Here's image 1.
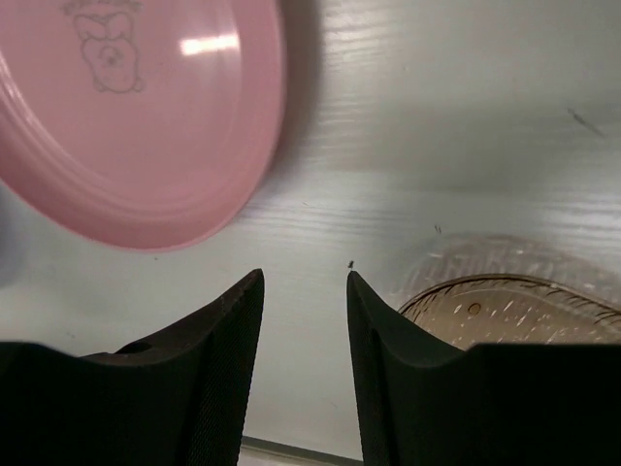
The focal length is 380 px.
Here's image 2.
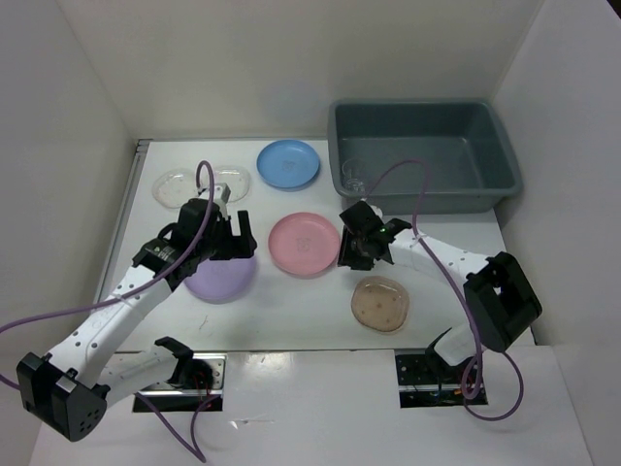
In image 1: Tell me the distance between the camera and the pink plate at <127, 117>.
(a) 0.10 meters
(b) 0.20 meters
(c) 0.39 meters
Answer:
b
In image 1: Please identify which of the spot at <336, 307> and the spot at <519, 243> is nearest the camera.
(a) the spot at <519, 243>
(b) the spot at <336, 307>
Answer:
a
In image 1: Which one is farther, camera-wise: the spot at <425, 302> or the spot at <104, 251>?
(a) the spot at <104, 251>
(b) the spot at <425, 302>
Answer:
a
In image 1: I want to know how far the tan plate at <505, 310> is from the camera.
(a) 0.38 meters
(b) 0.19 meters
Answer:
b
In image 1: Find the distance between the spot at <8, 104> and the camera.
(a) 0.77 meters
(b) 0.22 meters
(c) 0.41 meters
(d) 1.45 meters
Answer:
b
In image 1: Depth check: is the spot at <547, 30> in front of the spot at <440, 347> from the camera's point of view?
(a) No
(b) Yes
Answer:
a
